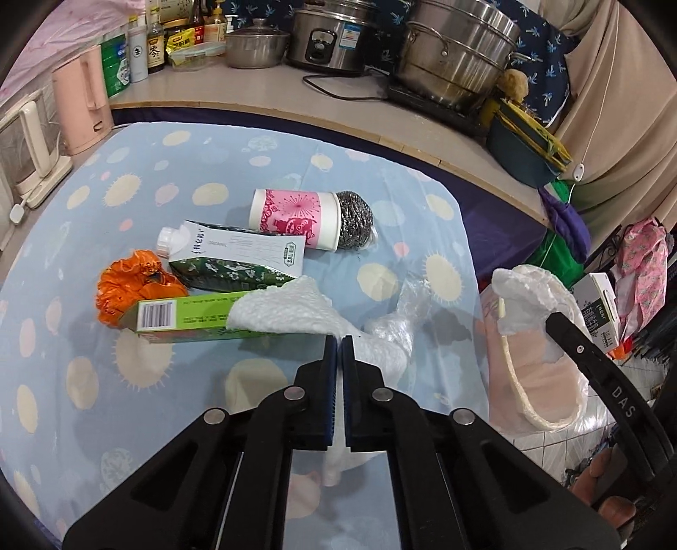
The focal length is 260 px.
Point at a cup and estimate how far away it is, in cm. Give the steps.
Pixel: (311, 214)
Endpoints: (251, 208), (340, 223)
Apparent size = sqrt((340 - 251)**2 + (223 - 208)**2) = 90 px
Real size ~ 8.4 cm
Depth = focal length * real size / apparent size = 260 * 8.4 / 90 = 24.3 cm
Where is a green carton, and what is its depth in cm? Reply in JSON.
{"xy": [191, 317], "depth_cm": 16.7}
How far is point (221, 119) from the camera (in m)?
0.393
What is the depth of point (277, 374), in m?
0.199
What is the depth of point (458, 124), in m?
0.515
